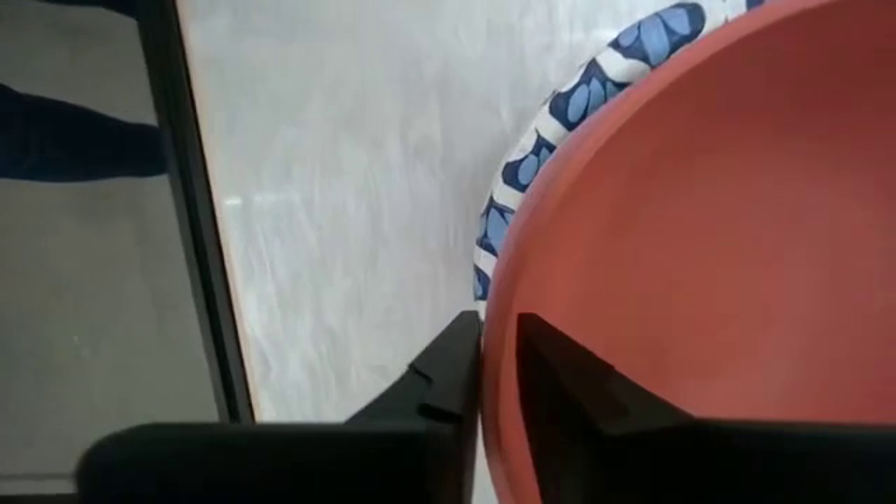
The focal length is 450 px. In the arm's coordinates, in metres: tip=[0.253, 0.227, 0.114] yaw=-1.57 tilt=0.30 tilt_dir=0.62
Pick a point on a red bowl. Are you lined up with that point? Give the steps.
Red bowl: pixel (700, 238)
Spot straight below the gripper: (497, 329)
Error right in the picture ≈ 0.053 m
Error up in the picture ≈ 0.021 m
Picture right, in the arm's axes = (cos(yaw), sin(yaw)) = (cos(-1.57), sin(-1.57)) = (0.001, -1.000)
Picture up, in the arm's axes = (-sin(yaw), cos(yaw)) = (1.000, 0.001)
Move = error right × picture right + error up × picture up = 0.053 × (0.001, -1.000) + 0.021 × (1.000, 0.001) = (0.021, -0.053) m
Goal = tip + move = (0.253, 0.227) + (0.021, -0.053) = (0.274, 0.174) m
Distance to move = √(0.021² + (-0.053)²) = 0.057 m
Lined up (within 0.02 m)? 0.057 ≥ 0.02, so no
